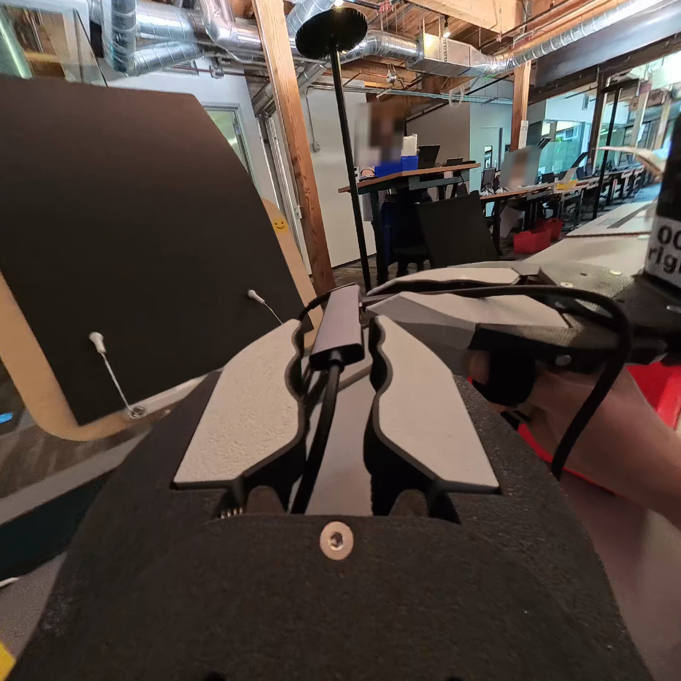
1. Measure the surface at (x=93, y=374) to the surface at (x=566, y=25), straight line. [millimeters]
about 6660mm
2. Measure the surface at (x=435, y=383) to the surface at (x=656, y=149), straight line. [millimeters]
about 7457mm
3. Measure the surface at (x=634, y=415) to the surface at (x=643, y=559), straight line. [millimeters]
about 194mm
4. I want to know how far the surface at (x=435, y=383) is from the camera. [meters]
about 0.090m
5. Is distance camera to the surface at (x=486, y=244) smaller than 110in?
yes
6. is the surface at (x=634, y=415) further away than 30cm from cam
no
